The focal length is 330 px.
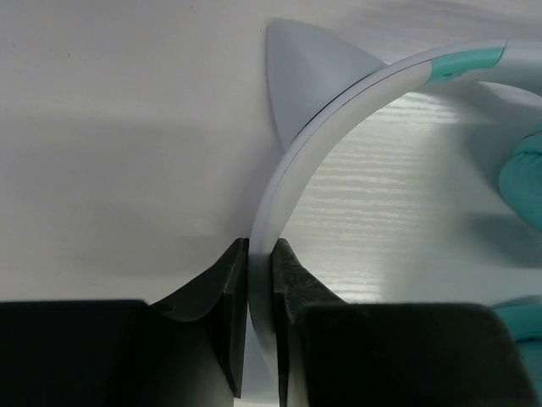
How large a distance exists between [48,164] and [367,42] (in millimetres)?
144

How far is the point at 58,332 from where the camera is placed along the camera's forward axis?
3.2cm

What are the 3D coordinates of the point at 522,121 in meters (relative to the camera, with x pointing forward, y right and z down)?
(0.144, 0.109, -0.038)

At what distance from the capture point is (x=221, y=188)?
0.480ft

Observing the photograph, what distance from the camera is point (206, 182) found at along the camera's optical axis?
14.5 cm

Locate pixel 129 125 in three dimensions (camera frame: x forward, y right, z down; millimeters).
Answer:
(138, -60, -34)

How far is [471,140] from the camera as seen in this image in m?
0.147

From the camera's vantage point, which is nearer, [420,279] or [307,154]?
[307,154]

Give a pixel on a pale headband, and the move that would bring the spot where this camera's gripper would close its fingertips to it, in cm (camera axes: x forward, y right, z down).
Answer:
(291,175), offset (-3.2, 1.2, -2.8)

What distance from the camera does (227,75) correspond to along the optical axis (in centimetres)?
13.6

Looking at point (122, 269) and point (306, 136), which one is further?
point (122, 269)

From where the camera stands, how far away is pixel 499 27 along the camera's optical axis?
14.0 centimetres

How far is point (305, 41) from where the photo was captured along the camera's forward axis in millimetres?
133

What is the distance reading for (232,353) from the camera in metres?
0.089

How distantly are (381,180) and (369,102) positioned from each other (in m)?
0.048

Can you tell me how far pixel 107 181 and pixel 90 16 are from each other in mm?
65

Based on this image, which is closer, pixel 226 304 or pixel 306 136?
pixel 226 304

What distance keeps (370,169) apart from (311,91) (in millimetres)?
44
